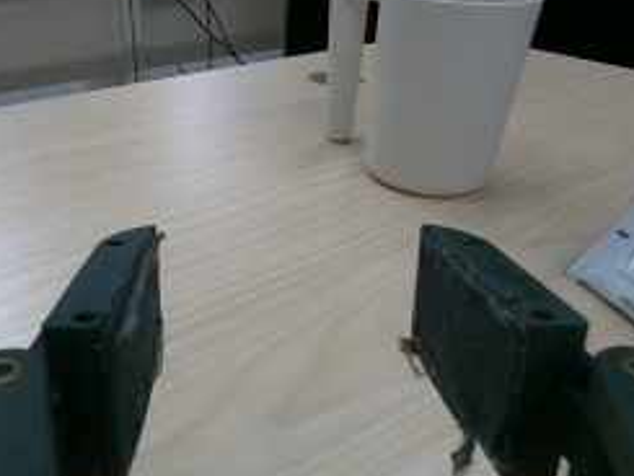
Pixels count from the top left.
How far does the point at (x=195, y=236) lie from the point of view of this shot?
about 254 mm
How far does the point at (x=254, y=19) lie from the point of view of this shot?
about 1723 mm
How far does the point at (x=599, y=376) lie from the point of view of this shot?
about 70 mm
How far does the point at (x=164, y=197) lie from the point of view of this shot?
about 282 mm
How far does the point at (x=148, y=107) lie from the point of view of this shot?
about 400 mm
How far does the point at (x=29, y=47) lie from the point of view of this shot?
about 1328 mm
